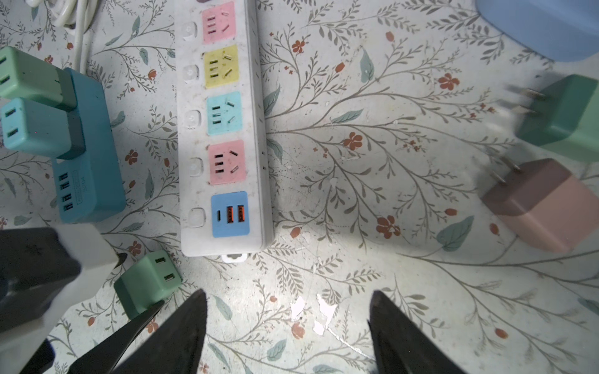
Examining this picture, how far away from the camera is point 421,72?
0.184 metres

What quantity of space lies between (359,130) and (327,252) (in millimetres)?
107

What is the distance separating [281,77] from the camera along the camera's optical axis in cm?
21.1

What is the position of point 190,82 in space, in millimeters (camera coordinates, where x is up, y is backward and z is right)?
(88, -197, -92)

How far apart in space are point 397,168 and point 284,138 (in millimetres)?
105

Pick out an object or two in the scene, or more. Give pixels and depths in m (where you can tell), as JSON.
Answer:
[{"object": "strip", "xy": [223, 129], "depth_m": 0.186}, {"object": "teal socket block", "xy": [87, 155], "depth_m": 0.216}, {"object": "pink plug", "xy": [544, 204]}, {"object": "green plug", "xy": [564, 119]}]

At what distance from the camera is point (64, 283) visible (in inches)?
3.64

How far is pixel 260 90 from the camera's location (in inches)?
8.08

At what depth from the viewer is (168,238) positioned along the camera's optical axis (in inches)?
8.74

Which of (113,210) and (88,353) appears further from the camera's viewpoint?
(113,210)

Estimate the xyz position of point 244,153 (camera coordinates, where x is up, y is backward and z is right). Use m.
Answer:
(0.023, -0.180, -0.037)

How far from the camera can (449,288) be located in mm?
165

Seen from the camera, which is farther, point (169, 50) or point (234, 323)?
point (169, 50)

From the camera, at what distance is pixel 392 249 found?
0.176 metres

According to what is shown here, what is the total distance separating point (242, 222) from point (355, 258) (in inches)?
3.99

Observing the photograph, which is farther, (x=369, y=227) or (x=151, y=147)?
(x=151, y=147)

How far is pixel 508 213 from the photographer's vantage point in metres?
0.147

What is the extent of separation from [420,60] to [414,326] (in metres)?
0.200
